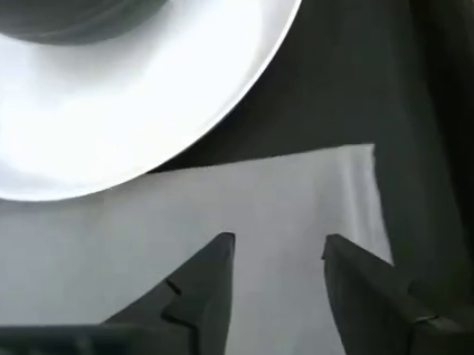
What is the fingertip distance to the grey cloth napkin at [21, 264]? My estimate: 16.8 cm.
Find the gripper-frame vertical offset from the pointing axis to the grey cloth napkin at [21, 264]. The gripper should go 5.3 cm down.
